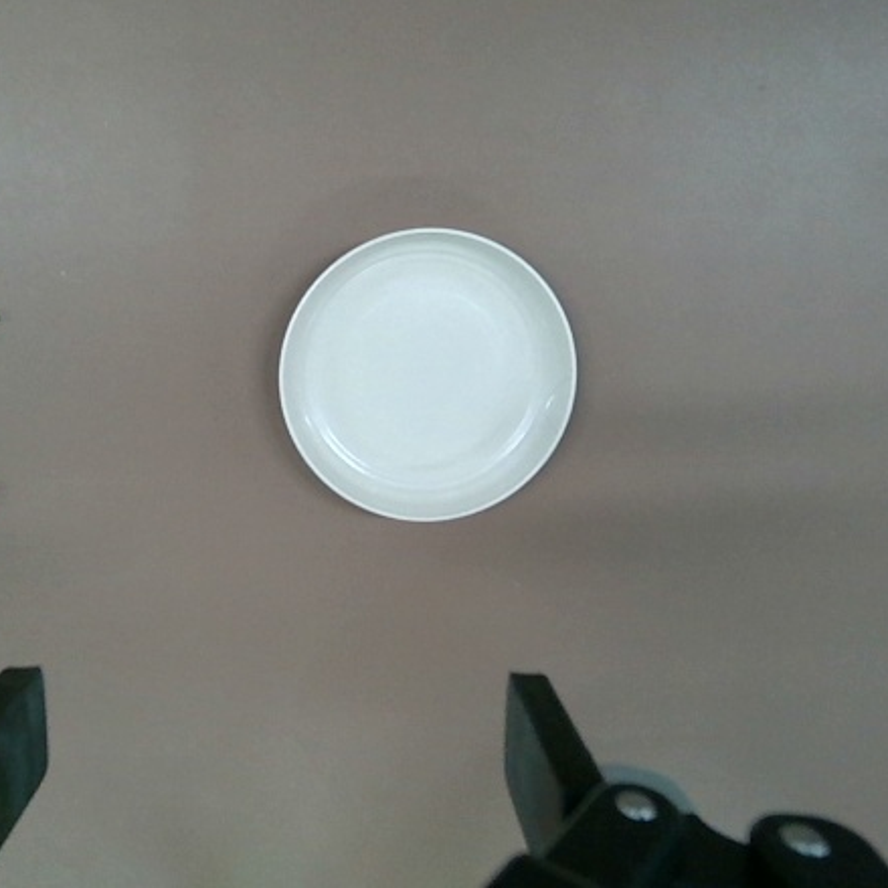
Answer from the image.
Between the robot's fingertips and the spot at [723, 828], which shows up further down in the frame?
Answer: the spot at [723, 828]
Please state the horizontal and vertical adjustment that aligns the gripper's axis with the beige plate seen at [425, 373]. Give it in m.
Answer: 0.077 m right, then 0.038 m up
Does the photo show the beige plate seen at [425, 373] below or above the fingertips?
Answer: above
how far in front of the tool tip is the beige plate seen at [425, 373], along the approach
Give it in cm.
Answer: 38.3 cm
